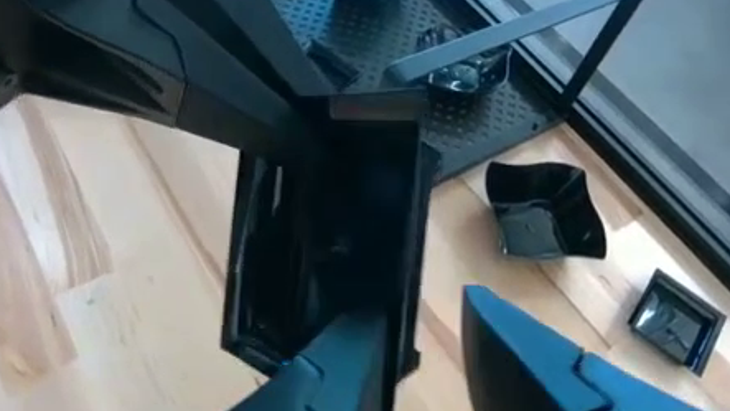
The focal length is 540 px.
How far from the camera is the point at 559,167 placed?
0.433 meters

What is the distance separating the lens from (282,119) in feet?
0.391

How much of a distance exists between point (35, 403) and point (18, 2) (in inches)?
12.40

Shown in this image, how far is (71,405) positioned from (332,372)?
330 millimetres

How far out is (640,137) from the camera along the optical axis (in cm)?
172.2

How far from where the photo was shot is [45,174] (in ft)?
1.362

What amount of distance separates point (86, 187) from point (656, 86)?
6.434ft

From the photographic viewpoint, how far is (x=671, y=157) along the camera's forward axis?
168.8 centimetres

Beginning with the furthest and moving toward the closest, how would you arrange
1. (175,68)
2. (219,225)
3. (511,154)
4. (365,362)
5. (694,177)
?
(694,177), (511,154), (219,225), (175,68), (365,362)

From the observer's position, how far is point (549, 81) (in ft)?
1.670

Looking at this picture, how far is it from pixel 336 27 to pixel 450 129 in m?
0.160

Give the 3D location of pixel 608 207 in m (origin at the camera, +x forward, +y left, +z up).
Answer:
(0.461, -0.214, -0.001)

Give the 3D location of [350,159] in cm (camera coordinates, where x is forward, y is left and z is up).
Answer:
(12.5, 0.3, 1.1)

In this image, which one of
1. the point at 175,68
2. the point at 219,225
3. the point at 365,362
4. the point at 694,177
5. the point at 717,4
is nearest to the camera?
the point at 365,362

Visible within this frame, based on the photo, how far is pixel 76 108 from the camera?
0.451 m

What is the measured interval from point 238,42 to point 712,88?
2238 millimetres

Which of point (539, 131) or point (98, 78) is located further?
point (539, 131)

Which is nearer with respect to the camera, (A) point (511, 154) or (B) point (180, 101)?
(B) point (180, 101)

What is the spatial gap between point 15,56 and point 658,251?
46.4cm

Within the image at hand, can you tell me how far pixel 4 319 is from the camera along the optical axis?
35.3 centimetres

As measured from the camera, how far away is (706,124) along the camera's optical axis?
1796 mm

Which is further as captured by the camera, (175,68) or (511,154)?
(511,154)

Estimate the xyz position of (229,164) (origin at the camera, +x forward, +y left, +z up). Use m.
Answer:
(0.440, 0.109, 0.033)
